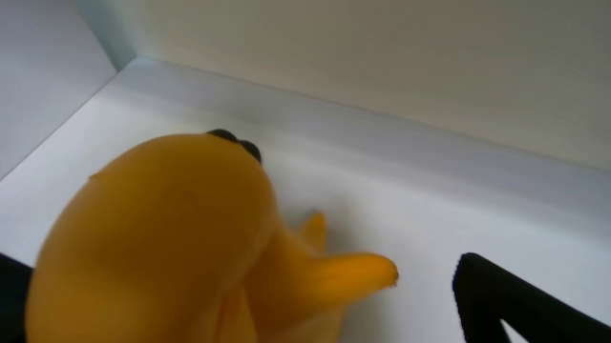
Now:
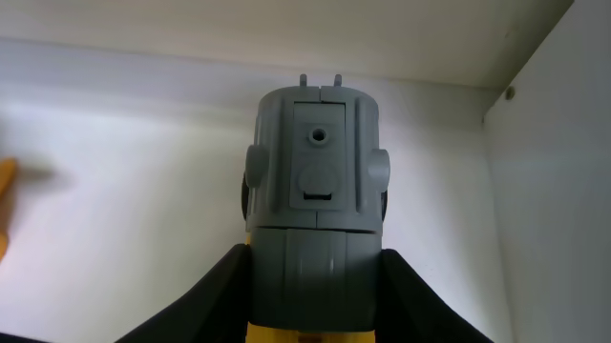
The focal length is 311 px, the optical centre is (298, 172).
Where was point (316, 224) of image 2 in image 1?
out of view
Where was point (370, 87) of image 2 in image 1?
out of view
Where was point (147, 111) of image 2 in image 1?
[445, 182]
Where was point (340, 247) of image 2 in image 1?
moved
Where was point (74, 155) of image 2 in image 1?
[383, 221]
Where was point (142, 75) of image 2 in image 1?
[424, 140]
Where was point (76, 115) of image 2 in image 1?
[369, 175]
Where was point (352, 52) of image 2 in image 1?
out of view
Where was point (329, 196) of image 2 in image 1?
out of view
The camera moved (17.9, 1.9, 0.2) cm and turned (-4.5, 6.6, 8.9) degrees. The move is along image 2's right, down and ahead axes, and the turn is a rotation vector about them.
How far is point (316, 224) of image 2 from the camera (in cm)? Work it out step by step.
In image 1: out of view, so can't triangulate
Estimated depth ≈ 8.4 cm
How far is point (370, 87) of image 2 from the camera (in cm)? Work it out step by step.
In image 1: out of view, so can't triangulate
Estimated depth ≈ 22.0 cm
